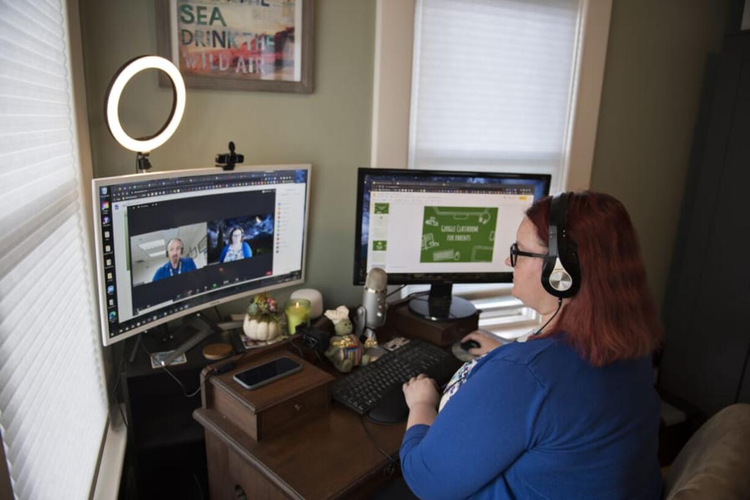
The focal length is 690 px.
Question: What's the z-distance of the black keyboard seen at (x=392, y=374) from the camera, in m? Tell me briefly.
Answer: Close to 1.68 m.

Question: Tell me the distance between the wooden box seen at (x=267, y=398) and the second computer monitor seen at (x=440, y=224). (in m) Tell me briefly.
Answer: About 0.77 m, straight-line.

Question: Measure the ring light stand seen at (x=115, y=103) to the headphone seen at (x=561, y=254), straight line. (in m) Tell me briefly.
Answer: It comes to 1.02 m.

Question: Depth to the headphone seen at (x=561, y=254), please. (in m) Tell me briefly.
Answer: 1.25 m or so.

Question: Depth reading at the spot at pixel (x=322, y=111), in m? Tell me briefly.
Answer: Around 2.01 m.

